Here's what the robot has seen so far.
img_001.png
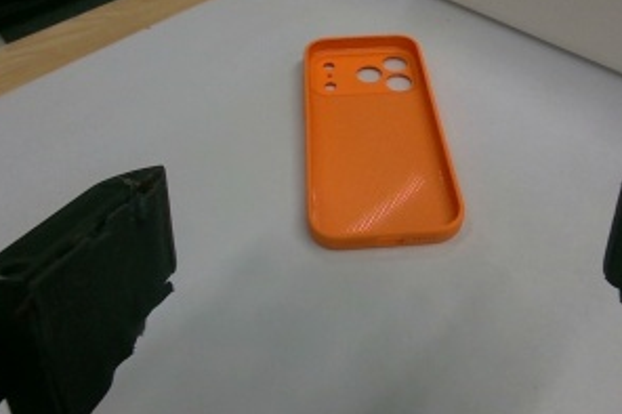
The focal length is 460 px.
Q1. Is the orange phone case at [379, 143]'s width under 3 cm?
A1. no

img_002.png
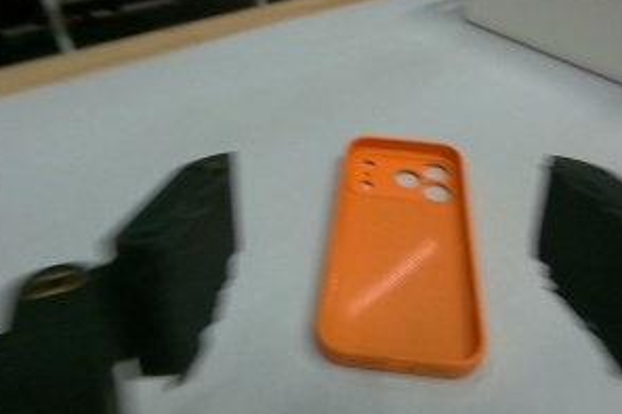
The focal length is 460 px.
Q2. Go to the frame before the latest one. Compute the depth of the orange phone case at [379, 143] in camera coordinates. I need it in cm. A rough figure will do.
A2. Somewhere near 26 cm.

